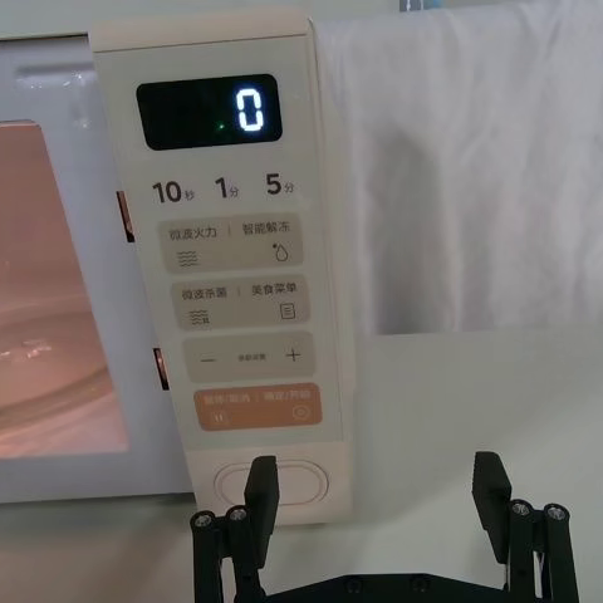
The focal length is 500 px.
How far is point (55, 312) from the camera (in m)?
0.487
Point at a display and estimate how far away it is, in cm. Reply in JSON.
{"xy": [215, 112], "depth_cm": 18.7}
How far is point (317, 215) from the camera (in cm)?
20.3
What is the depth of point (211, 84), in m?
0.183
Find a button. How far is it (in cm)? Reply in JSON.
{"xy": [300, 478], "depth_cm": 25.2}
